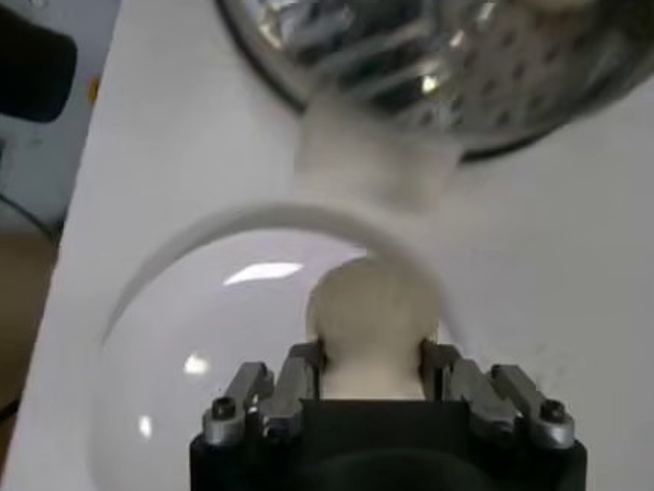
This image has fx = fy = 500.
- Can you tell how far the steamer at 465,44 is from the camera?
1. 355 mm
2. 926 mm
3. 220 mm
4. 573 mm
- 1
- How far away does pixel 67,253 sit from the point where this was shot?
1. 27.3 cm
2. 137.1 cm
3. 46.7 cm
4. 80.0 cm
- 3
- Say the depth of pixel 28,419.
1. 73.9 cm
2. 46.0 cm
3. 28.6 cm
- 2
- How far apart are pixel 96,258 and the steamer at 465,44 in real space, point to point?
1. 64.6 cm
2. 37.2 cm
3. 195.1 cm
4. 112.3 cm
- 2
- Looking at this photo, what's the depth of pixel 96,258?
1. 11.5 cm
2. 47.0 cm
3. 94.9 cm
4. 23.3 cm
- 2
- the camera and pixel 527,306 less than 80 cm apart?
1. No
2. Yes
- 2
